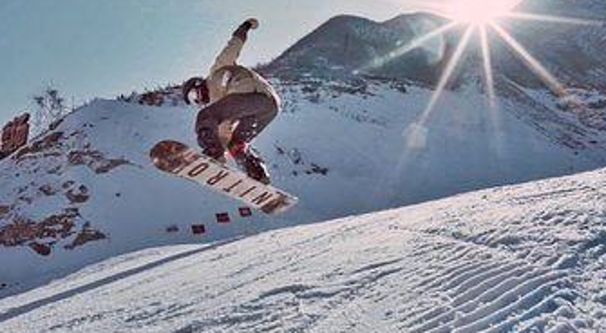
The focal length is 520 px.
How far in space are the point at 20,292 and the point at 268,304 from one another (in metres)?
11.2

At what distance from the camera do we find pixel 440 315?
2804 millimetres

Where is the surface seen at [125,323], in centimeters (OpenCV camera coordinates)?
(-161, 140, 482)

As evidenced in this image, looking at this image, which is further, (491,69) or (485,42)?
(485,42)

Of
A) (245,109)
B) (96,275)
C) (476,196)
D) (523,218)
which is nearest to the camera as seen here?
(523,218)

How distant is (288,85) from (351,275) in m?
27.6

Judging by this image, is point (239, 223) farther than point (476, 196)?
Yes

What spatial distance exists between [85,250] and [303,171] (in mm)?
9274

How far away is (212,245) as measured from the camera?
13.2 m

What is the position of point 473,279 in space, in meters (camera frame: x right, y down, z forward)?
(1.01, 0.67, 3.27)

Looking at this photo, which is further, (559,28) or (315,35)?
(559,28)

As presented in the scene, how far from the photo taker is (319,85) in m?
31.9

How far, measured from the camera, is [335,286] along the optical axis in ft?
13.3

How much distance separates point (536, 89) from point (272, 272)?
4754 centimetres

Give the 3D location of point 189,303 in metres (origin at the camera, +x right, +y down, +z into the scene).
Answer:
(-1.08, 1.27, 4.99)

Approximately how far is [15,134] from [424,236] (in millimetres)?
24299

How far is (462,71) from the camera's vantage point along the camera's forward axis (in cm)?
4534

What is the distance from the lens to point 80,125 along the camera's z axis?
22485 mm

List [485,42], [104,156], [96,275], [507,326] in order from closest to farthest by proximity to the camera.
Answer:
[507,326], [96,275], [104,156], [485,42]

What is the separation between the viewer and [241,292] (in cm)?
479

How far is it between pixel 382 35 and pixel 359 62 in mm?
9126

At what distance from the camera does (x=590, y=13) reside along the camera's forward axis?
7364 centimetres

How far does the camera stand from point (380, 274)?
411 centimetres
